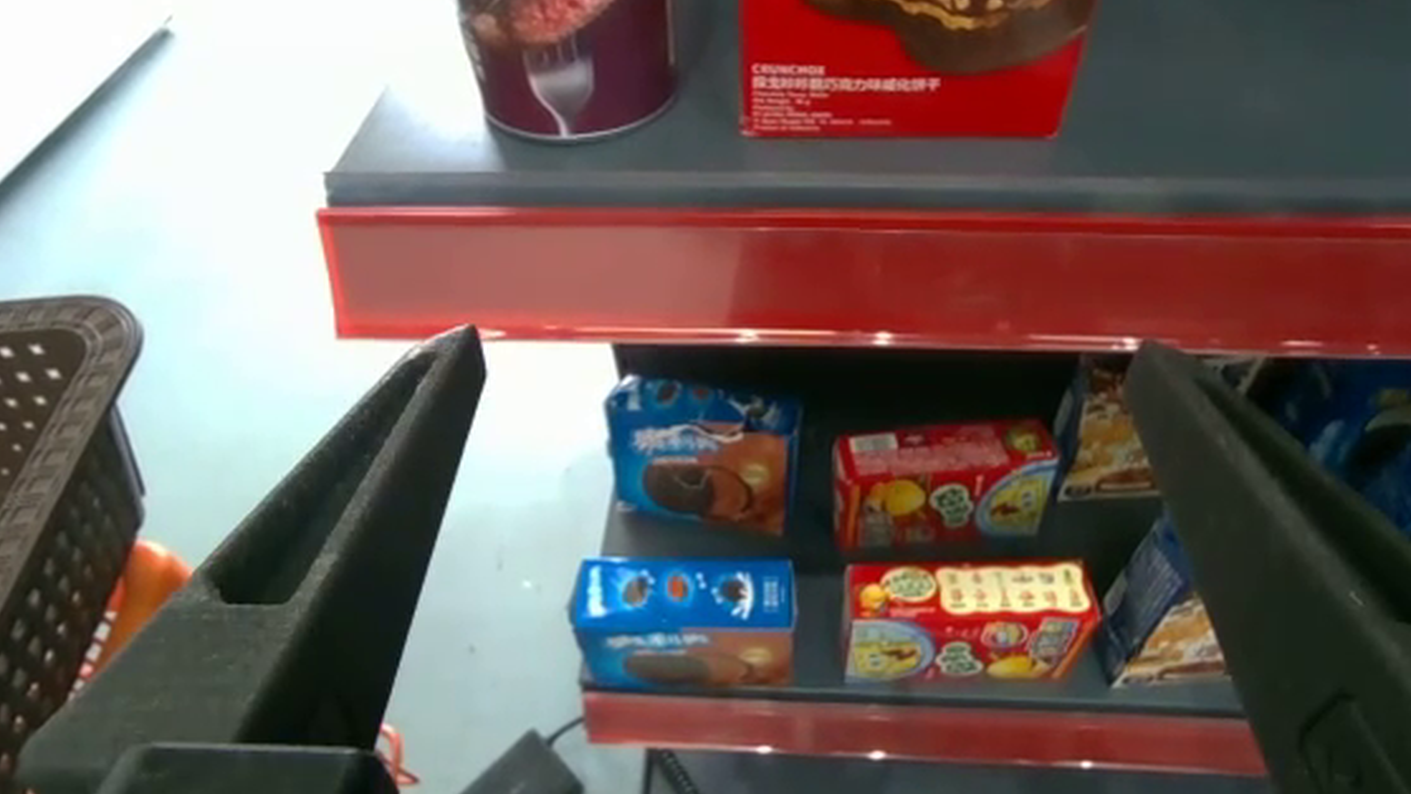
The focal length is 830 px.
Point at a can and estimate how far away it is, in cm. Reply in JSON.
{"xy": [562, 3], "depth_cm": 22.7}
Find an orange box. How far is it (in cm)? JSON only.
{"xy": [944, 618], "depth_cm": 49.6}
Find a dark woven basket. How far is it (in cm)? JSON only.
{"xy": [34, 471], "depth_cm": 26.7}
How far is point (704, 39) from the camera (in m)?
0.290
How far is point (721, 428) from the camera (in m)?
0.589
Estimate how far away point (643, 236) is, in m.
0.241
